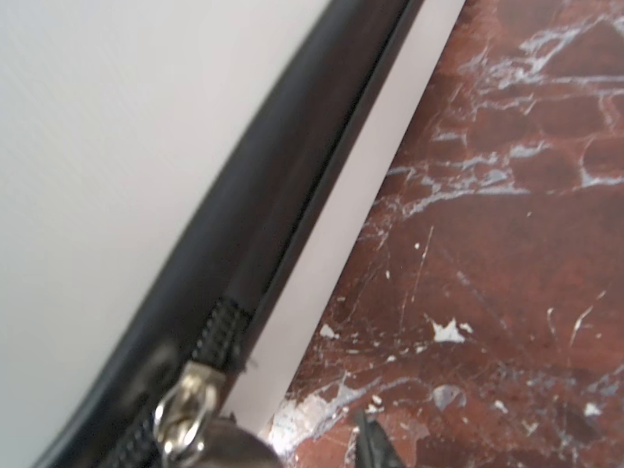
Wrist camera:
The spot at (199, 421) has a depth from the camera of 3in.
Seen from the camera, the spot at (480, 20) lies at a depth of 9in.
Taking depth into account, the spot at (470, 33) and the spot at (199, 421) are 9in apart.
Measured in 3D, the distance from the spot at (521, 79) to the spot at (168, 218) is 8in.
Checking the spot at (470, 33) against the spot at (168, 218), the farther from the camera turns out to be the spot at (470, 33).
